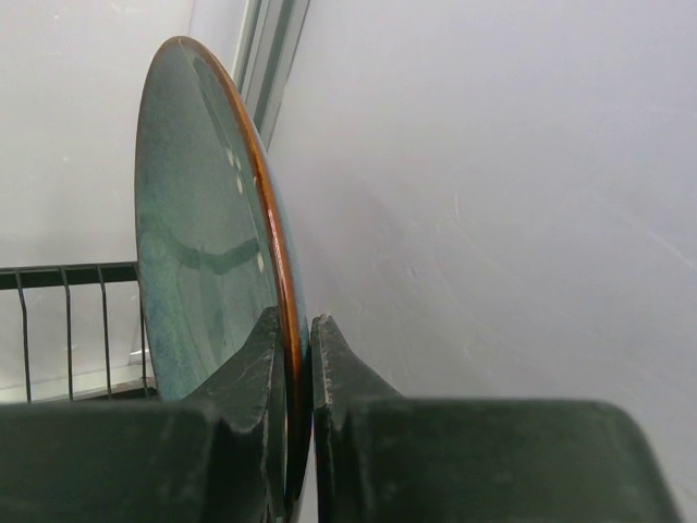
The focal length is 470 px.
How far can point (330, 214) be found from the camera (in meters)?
0.33

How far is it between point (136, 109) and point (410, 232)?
0.740ft

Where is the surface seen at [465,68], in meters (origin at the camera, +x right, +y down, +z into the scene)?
(0.055, -0.091, 0.228)

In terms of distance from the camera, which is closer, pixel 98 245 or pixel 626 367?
pixel 626 367

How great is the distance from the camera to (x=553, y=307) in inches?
7.97

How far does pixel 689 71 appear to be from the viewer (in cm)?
16.0

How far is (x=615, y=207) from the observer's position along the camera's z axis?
0.591 ft

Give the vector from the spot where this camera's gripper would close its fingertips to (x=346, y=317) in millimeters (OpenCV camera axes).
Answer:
(13, 18, 170)

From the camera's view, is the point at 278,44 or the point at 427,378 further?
the point at 278,44

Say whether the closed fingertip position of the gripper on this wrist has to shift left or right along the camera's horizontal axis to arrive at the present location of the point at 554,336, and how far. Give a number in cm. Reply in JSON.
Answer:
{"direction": "right", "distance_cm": 10.1}

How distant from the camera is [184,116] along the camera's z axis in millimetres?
184

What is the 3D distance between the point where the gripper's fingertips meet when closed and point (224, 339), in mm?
87

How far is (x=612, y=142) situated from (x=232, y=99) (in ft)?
0.45

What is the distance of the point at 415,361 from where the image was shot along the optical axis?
0.888ft

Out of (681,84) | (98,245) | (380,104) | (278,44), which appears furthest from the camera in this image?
(98,245)

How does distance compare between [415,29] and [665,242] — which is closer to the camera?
[665,242]

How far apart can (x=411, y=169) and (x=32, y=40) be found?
247 mm

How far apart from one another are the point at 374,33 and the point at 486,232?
139 mm

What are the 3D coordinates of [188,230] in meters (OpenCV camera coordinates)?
(-0.074, -0.014, 0.213)

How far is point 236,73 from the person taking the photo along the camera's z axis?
1.165 feet

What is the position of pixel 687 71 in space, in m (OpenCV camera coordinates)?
(0.109, -0.061, 0.160)

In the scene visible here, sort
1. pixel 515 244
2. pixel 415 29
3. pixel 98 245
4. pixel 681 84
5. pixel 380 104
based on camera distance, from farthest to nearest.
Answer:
pixel 98 245
pixel 380 104
pixel 415 29
pixel 515 244
pixel 681 84

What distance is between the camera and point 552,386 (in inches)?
8.07

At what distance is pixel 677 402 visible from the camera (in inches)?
6.65

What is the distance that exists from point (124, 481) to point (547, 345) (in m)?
0.20

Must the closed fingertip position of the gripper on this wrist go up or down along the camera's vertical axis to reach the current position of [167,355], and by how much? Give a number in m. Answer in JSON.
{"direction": "down", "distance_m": 0.034}

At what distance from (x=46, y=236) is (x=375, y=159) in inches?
10.92
